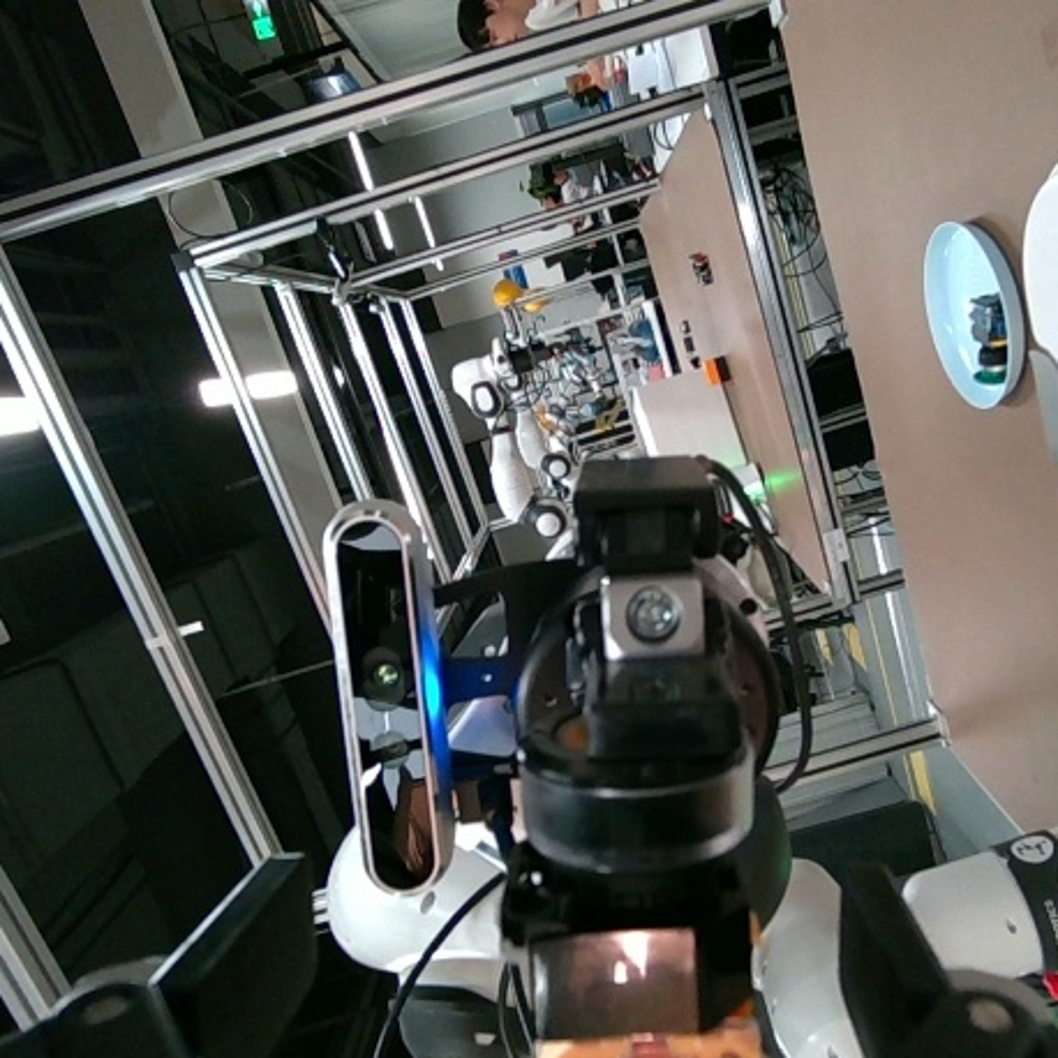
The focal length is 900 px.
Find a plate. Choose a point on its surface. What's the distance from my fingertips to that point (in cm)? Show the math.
Where the fingertips would meet: pixel (584, 883), depth: about 16.4 cm
Plate: pixel (973, 306), depth: about 85.0 cm
Forward = object depth - fingertip depth = 85.0 - 16.4 = 68.6 cm
Right of the fingertips: about 32.6 cm
Down from the fingertips: about -30.0 cm
Straight-line distance = sqrt(forward^2 + right^2 + down^2) = sqrt(68.6^2 + 32.6^2 + (-30.0)^2) = 81.7 cm
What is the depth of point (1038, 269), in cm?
43.5
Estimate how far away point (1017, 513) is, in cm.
93.8
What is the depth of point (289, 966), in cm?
14.0
